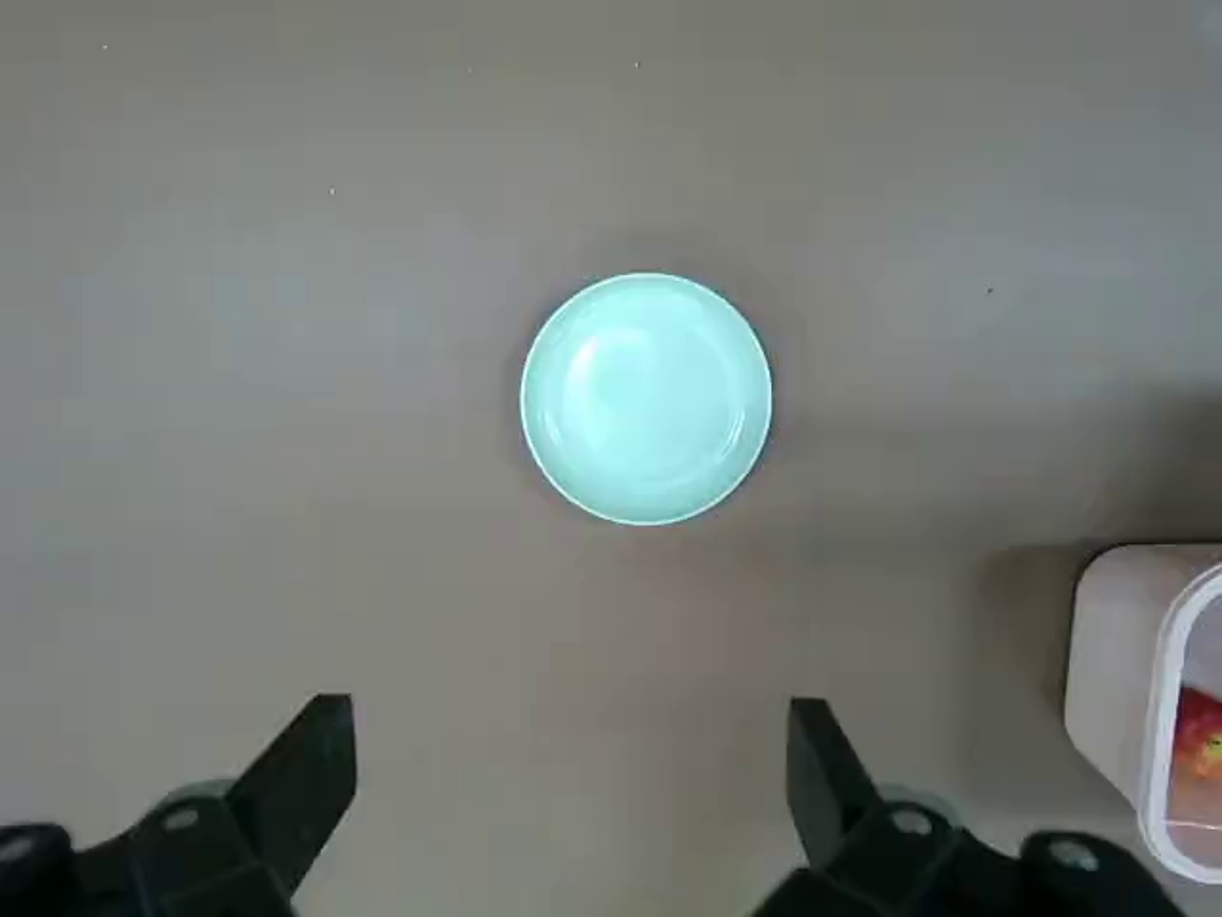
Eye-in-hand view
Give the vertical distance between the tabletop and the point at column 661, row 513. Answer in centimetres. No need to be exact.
2
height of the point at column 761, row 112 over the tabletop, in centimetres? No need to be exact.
0
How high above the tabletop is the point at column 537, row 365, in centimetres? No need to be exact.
2
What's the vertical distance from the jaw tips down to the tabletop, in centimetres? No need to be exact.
47
